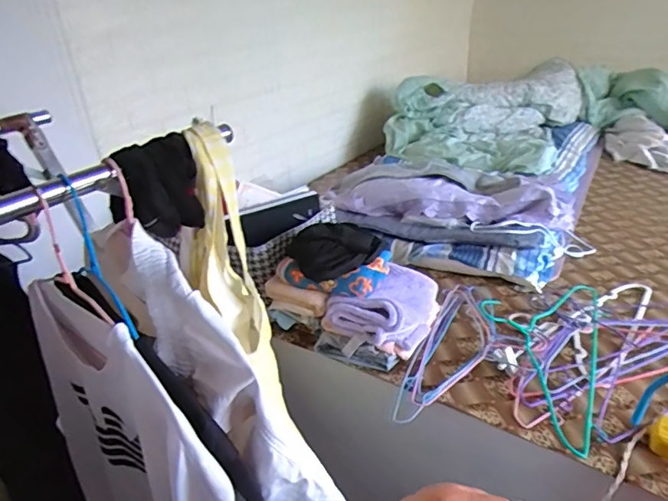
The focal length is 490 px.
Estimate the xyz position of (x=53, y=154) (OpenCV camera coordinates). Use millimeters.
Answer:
(-526, -180, 910)

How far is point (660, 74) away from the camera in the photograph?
2.093 m

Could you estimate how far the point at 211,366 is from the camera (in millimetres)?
531

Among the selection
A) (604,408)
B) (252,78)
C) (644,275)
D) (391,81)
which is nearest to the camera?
(604,408)

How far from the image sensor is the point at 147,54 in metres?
1.137

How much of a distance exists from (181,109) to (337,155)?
0.776 m

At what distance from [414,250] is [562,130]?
3.825 ft

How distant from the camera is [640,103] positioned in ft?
6.994

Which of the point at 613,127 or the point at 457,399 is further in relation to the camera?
the point at 613,127

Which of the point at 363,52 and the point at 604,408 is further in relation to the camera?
the point at 363,52

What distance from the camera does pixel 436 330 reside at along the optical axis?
103.1cm

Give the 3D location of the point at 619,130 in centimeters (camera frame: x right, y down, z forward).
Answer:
(118.8, -49.9, 202.5)

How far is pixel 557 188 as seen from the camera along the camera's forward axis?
1524 millimetres

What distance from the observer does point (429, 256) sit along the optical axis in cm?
125.5

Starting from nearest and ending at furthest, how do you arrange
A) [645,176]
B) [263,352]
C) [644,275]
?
[263,352] < [644,275] < [645,176]

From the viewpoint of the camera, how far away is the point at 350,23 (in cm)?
173.0

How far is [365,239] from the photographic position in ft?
3.274

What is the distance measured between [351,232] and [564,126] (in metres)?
1.465

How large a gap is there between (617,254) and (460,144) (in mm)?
743

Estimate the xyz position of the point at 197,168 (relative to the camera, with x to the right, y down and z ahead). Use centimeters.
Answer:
(-16.5, -9.9, 58.7)

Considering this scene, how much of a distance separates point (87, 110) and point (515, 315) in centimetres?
102.3

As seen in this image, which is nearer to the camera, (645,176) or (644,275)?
(644,275)

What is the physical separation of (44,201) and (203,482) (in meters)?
0.314
